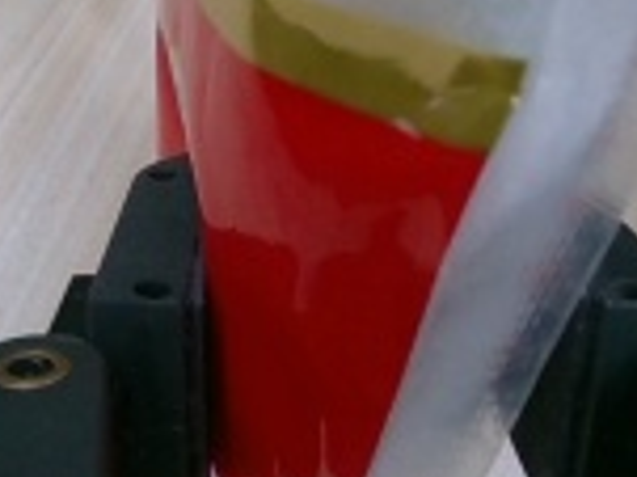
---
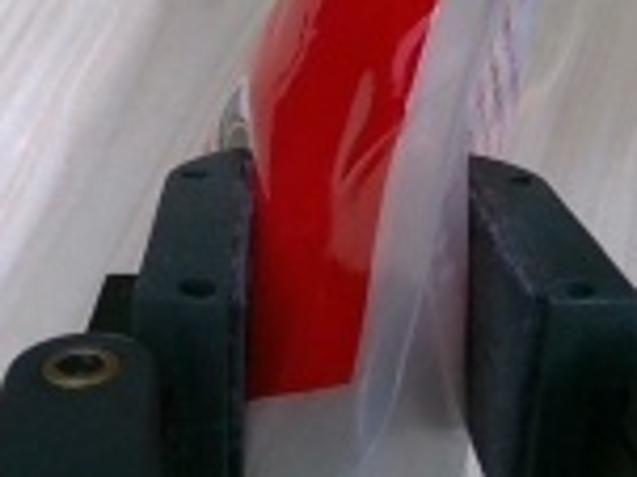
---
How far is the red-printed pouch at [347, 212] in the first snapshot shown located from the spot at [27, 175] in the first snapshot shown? 17.0 centimeters
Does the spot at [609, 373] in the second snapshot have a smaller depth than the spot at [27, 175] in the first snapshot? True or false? true
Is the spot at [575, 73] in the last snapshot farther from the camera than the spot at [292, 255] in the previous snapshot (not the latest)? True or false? true
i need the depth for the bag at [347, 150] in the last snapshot 10.0 centimeters
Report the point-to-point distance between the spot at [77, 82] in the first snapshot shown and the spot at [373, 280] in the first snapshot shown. 18.7 centimeters
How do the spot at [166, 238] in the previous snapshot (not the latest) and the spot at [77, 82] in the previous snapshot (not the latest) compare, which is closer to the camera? the spot at [166, 238] in the previous snapshot (not the latest)
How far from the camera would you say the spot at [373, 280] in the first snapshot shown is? 8.1 centimeters
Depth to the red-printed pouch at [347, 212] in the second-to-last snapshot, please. 8.0 centimeters
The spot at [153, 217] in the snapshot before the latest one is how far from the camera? 9.8 centimeters
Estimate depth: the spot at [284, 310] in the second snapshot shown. 9.8 centimeters
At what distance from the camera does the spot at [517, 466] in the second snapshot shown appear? 8.9 centimeters
